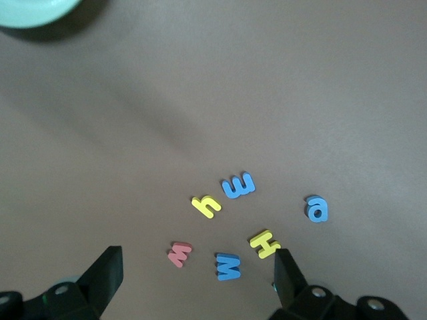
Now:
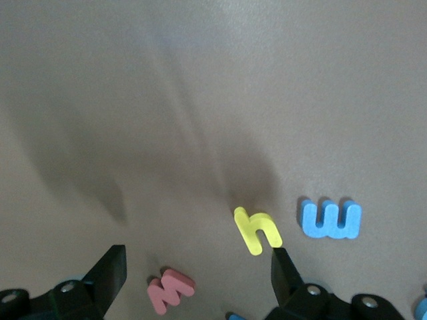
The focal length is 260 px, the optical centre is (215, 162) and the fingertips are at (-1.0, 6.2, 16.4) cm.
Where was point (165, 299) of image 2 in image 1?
[179, 258]
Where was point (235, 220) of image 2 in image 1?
[192, 204]
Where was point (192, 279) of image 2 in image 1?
[188, 243]
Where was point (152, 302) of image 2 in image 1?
[173, 262]
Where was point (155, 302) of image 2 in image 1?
[174, 261]
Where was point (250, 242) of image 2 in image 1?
[204, 212]
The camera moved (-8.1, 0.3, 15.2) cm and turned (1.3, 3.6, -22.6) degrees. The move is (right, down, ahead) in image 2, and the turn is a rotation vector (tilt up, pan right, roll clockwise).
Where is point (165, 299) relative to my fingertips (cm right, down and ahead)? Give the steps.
In image 1: (179, 258)
Lens distortion: small
Without the rotation = (179, 258) rotated by (-1.3, -3.6, 22.6) degrees = (126, 241)
Shift in y = 241 - 299 = -58 px
Pixels from centre = 241 - 162 = 79 px
Depth = (focal length * move down - pixels from centre * move ahead) / shift = (260 * 0.3 - 79 * 15.2) / (-58) = (78 - 1200.8) / (-58) = -1122.8 / (-58) = 19.4 cm
Right of the camera = (x - centre x) * depth / focal length = (165 - 215) * 19.4 / 260 = -3.7 cm
Down from the camera = (y - centre y) * depth / focal length = (299 - 162) * 19.4 / 260 = 10.2 cm
From the fingertips = (right, down, depth) - fingertips = (-3.7, 10.2, 19.4) - (-1.0, 6.2, 16.4) = (-2.7, 4.0, 3.0) cm
If I closed now, would that point be between the fingertips? no
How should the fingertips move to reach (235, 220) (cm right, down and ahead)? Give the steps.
In image 1: (192, 204)
Lens distortion: small
Without the rotation = (192, 204) rotated by (-1.3, -3.6, 22.6) degrees = (160, 195)
Shift in x = 160 - 235 = -75 px
Pixels from centre = 160 - 215 = -55 px
Depth = (focal length * move right - pixels from centre * move ahead) / shift = (260 * (-8.1) - (-55) * 15.2) / (-75) = (-2106 - (-836)) / (-75) = -1270 / (-75) = 16.9 cm
Right of the camera = (x - centre x) * depth / focal length = (235 - 215) * 16.9 / 260 = 1.3 cm
Down from the camera = (y - centre y) * depth / focal length = (220 - 162) * 16.9 / 260 = 3.8 cm
From the fingertips = (right, down, depth) - fingertips = (1.3, 3.8, 16.9) - (-1.0, 6.2, 16.4) = (2.3, -2.4, 0.5) cm
If I closed now, would that point be between the fingertips? no
